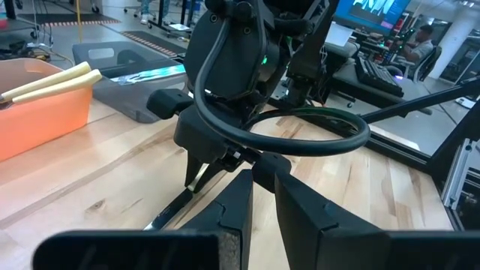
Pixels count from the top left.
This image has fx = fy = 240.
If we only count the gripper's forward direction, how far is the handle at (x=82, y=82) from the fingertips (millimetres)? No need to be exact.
250mm
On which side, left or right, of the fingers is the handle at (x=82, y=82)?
left
